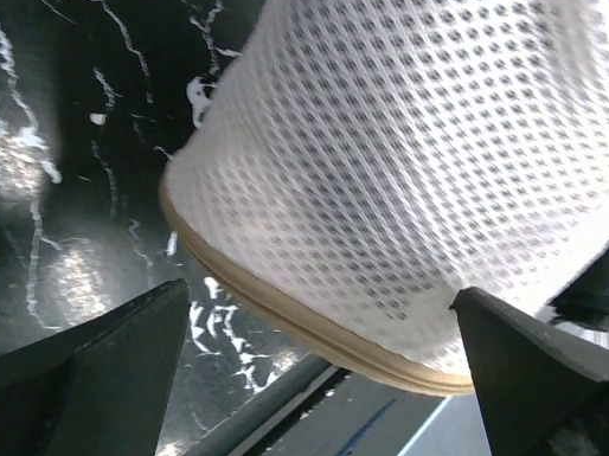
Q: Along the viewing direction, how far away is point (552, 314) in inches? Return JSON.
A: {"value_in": 19.1}
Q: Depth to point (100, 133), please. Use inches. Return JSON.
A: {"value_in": 9.0}
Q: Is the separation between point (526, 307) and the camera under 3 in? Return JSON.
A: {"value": false}
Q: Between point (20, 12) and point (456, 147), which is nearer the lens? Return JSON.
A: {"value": "point (456, 147)"}
